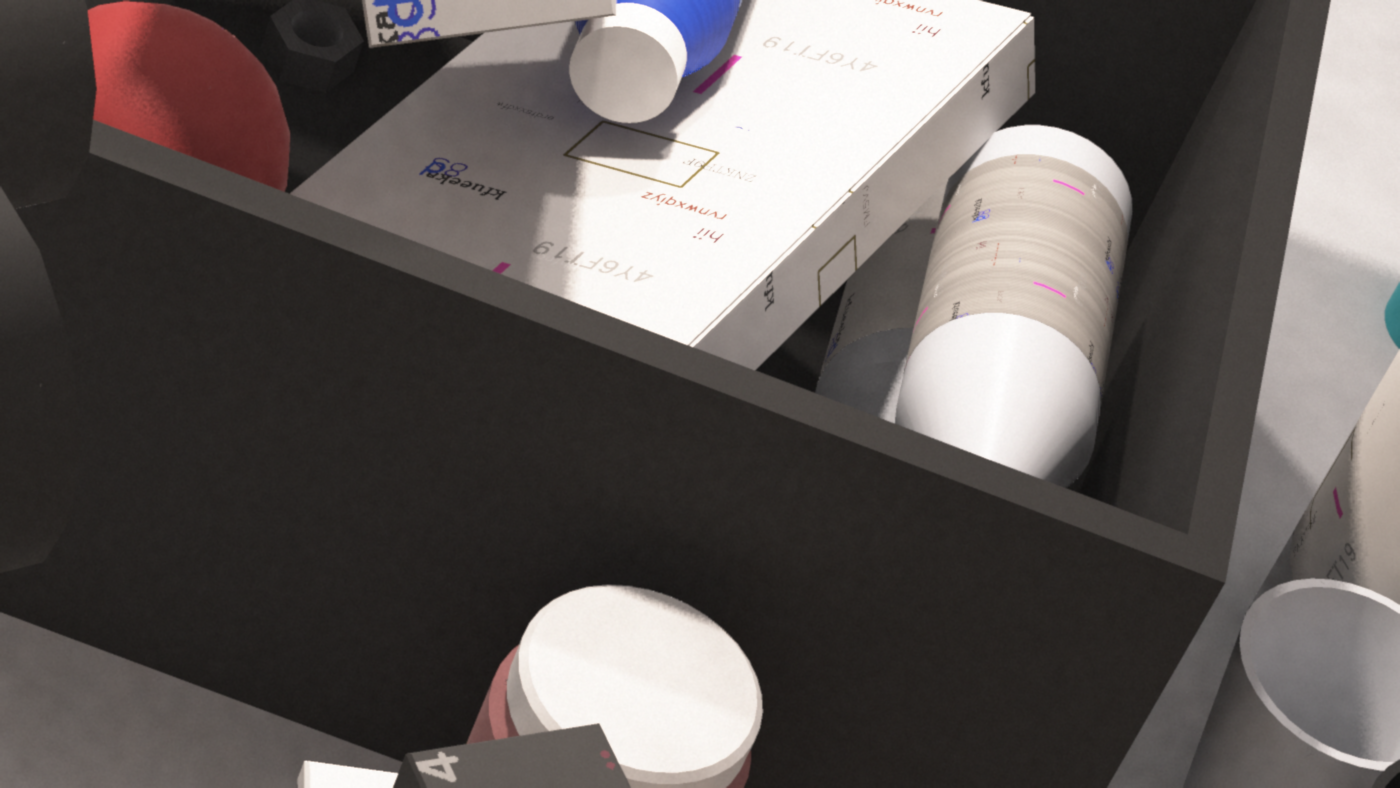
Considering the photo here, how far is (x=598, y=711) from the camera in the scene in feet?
3.611

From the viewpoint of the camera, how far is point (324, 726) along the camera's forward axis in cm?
122.1

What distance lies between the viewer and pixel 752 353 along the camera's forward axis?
3.941 feet

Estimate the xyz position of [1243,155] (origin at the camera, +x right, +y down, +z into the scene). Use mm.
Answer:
(152, -67, 1265)

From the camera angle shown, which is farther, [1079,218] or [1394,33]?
[1394,33]

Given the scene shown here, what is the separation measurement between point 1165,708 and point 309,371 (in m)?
0.316

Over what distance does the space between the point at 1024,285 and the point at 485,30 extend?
0.184m

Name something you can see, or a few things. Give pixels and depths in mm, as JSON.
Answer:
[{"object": "bottle", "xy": [1020, 303], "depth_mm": 1222}]

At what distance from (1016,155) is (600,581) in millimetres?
202

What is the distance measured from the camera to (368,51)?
141.1 cm

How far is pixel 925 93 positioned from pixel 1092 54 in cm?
12.9

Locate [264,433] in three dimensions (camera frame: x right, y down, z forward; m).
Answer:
(-0.111, 0.010, 1.152)

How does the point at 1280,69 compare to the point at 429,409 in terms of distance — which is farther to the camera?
the point at 1280,69

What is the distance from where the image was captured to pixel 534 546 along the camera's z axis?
3.800 feet

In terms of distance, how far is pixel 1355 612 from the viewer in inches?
50.03

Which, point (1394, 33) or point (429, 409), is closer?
point (429, 409)

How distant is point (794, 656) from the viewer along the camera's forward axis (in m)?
1.165

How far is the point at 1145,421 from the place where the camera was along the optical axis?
1.260m
